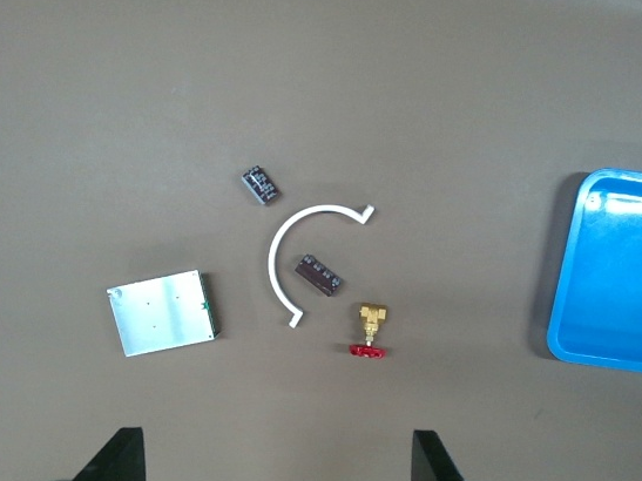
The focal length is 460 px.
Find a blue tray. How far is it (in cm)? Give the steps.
Pixel: (614, 319)
Edge pixels: (611, 366), (635, 172)
Apparent size = sqrt((635 - 611)**2 + (366 - 172)**2) = 195 px
Real size ~ 26.1 cm
Distance = focal length * real size / apparent size = 460 * 26.1 / 195 = 61.6 cm
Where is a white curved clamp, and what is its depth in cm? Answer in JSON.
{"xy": [362, 218], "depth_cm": 61.4}
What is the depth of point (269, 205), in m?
0.64
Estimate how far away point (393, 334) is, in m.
0.66
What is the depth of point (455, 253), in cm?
64.1
